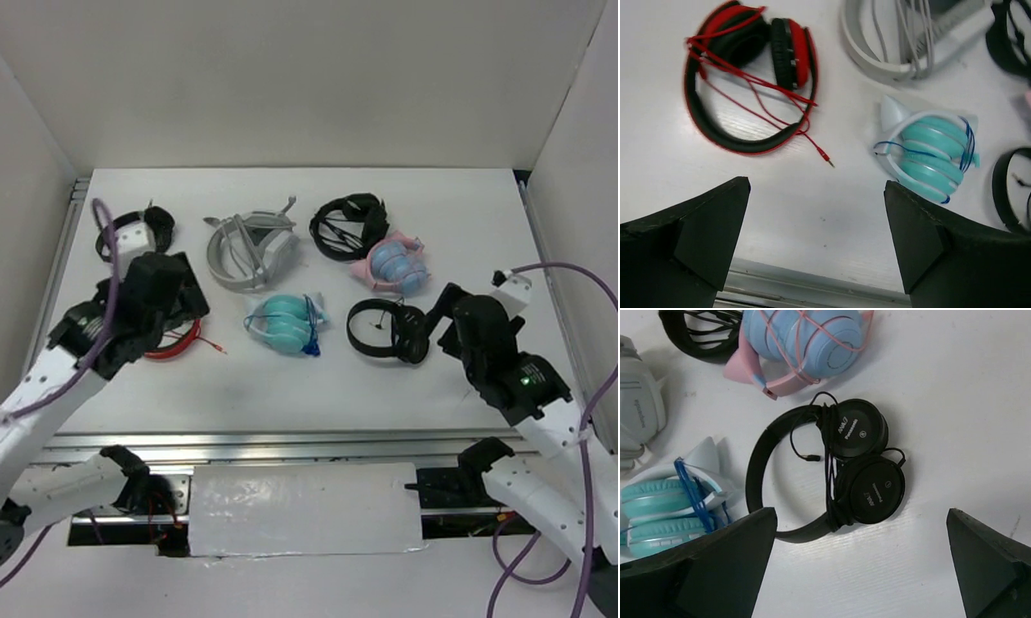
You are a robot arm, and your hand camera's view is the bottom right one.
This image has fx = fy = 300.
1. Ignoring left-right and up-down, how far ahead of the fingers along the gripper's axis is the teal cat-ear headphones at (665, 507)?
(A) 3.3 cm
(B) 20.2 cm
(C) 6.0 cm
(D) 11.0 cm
D
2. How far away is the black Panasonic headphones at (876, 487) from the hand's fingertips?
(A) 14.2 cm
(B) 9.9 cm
A
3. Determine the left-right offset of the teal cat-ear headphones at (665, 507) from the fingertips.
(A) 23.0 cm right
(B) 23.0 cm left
B
